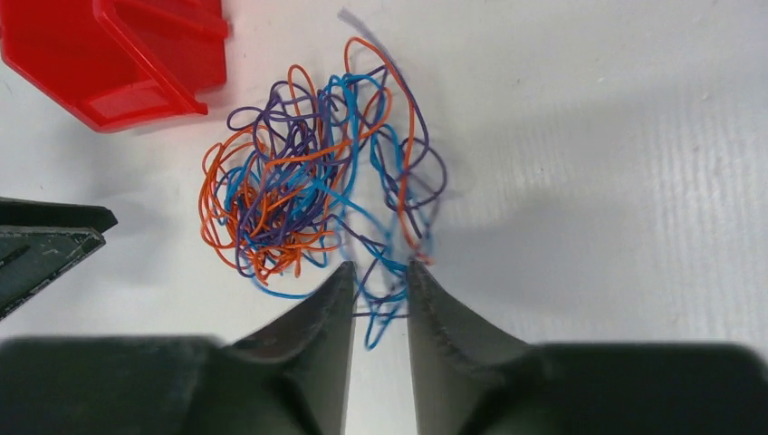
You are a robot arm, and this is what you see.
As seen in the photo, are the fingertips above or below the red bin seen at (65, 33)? Below.
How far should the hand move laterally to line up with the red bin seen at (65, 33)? Left 213 millimeters.
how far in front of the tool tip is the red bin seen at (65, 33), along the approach 184 millimeters.
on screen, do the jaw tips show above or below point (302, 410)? Above.
